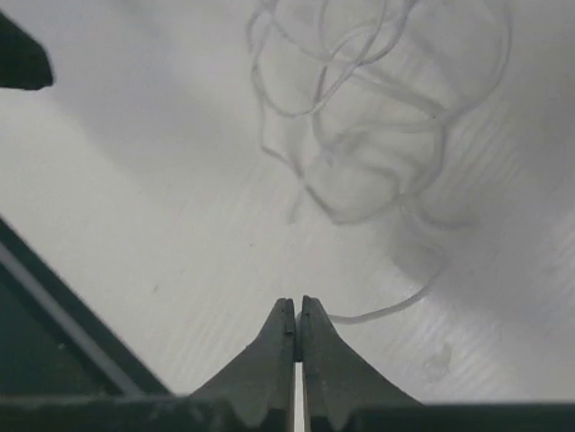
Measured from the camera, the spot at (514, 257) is 17 cm away.
